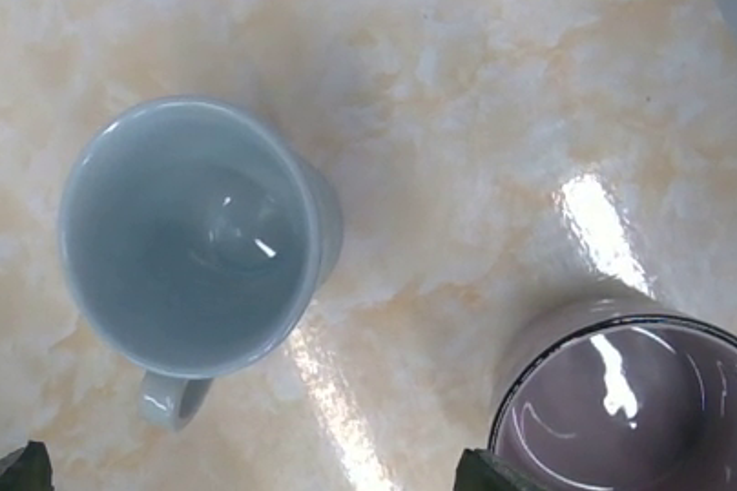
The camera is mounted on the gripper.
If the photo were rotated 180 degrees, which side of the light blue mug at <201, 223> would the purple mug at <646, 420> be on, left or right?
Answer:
Left.
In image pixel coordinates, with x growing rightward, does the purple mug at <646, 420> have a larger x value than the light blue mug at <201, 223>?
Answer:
Yes.
